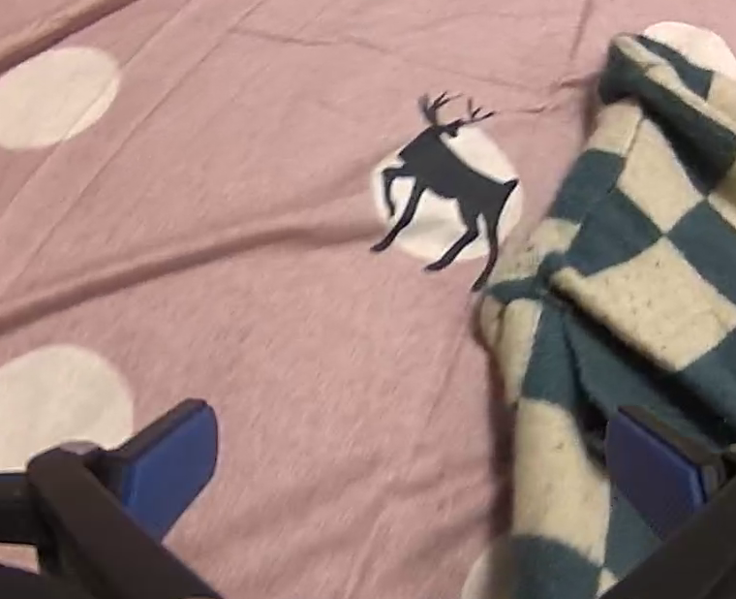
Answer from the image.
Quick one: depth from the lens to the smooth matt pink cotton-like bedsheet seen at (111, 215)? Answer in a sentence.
As far as I can tell, the smooth matt pink cotton-like bedsheet seen at (111, 215) is 30.6 cm from the camera.
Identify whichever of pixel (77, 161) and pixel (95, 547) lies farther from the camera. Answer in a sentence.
Of the two, pixel (77, 161) and pixel (95, 547), the farther is pixel (77, 161).
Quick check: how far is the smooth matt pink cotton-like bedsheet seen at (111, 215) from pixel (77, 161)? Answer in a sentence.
As the crow flies, the smooth matt pink cotton-like bedsheet seen at (111, 215) to pixel (77, 161) is 3.8 cm.
